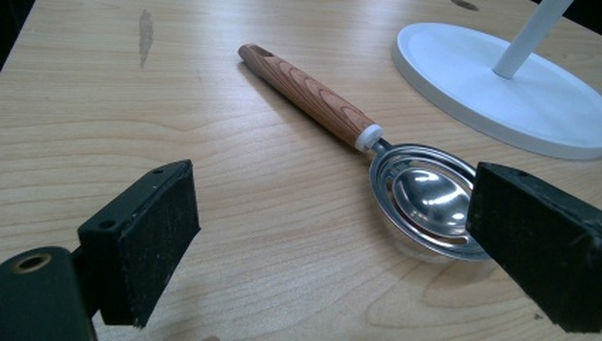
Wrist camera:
gripper opening for the wooden handle at 323,104 (centimeters)	1.9
